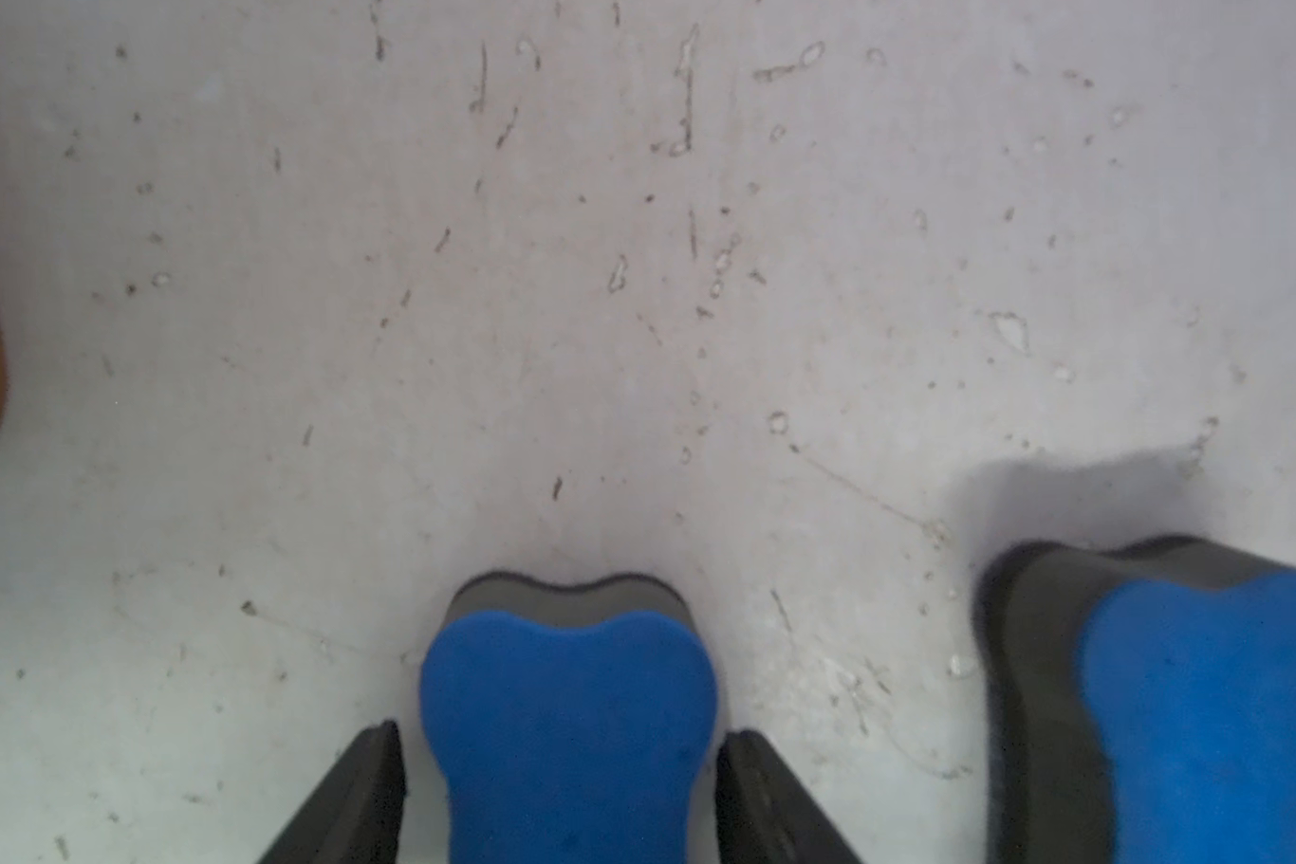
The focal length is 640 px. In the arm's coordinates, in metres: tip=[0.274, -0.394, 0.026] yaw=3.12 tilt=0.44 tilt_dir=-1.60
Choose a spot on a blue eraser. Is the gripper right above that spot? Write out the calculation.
Blue eraser: at (565, 779)
Where the gripper would land: (568, 766)
Gap right in the picture ≈ 0.000 m
Gap up in the picture ≈ 0.007 m (measured parallel to the ground, though from here the point appears below the landing spot)
Picture right, in the arm's axes = (cos(yaw), sin(yaw)) = (cos(3.12), sin(3.12)) = (-1.000, 0.022)
Picture up, in the arm's axes = (-sin(yaw), cos(yaw)) = (-0.022, -1.000)
Move = gap right * picture right + gap up * picture up = 0.000 * (-1.000, 0.022) + 0.007 * (-0.022, -1.000) = (0.000, -0.007) m
Goal = tip + move = (0.274, -0.394) + (0.000, -0.007) = (0.274, -0.401) m
Distance to move = sqrt(0.000^2 + (-0.007)^2) = 0.007 m
Lined up (within 0.02 m)? 0.007 < 0.02, so yes
